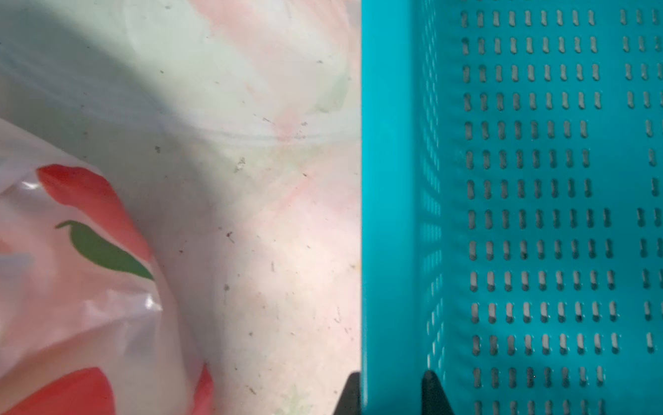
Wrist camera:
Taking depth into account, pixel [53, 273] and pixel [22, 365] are 2.6 centimeters apart.
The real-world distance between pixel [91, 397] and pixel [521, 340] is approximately 16.6 centimeters.
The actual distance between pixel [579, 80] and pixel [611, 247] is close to 7.7 centimeters.
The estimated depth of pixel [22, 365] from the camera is 12.1 centimeters.
